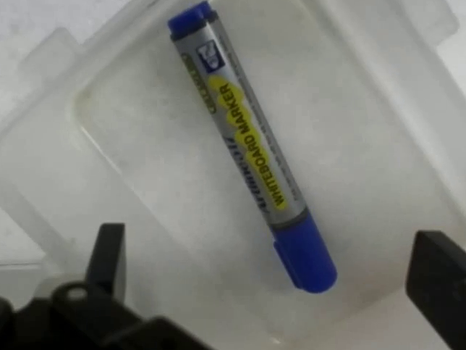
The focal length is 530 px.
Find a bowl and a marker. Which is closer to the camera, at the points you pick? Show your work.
Bowl: pixel (24, 157), depth ≈ 23.5 cm
Marker: pixel (254, 135), depth ≈ 20.0 cm
Depths: 20.0 < 23.5
Closer to the camera: marker
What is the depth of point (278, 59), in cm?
21.0
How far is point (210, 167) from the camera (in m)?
0.230
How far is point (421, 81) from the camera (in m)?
0.209
